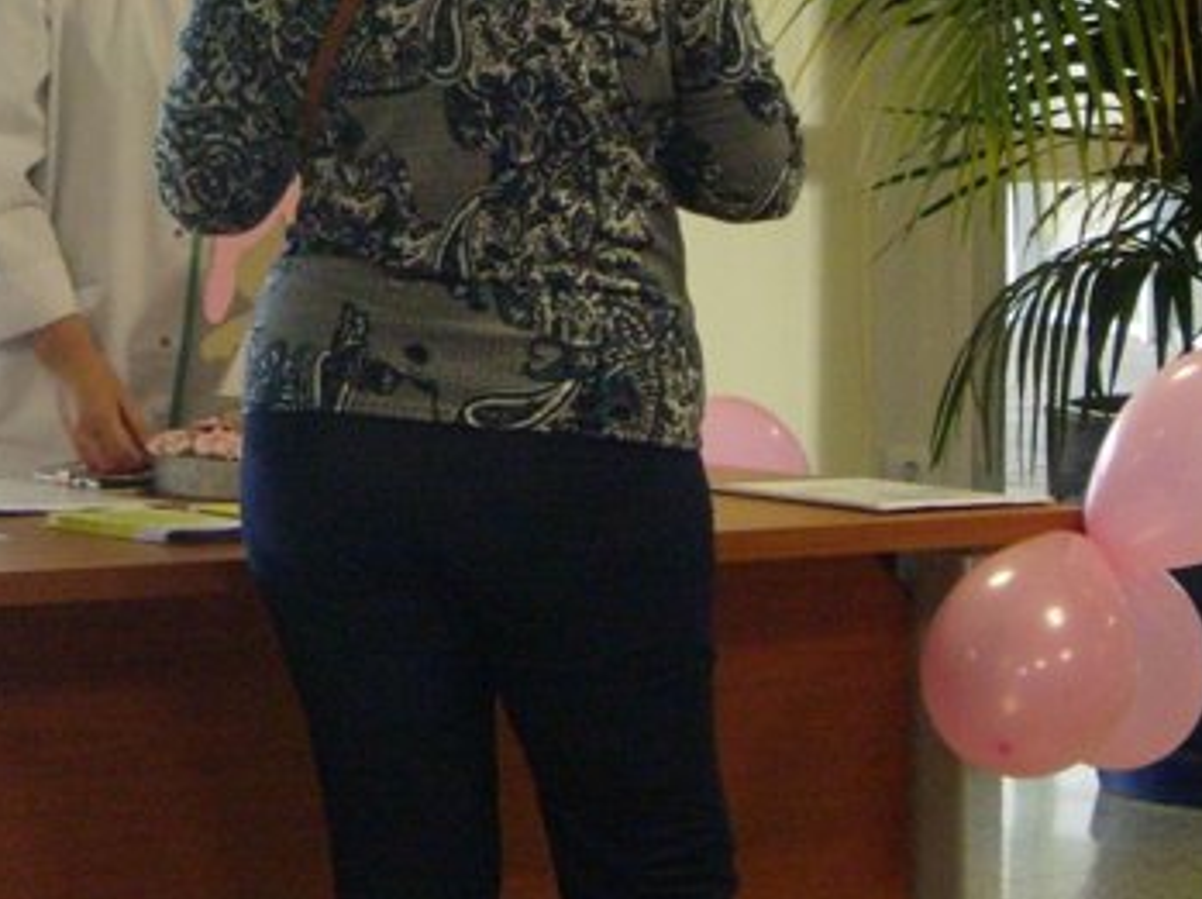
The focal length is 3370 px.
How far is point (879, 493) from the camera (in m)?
2.938
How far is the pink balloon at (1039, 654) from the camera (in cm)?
271.7
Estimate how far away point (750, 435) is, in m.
3.376
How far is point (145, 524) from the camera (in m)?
2.645
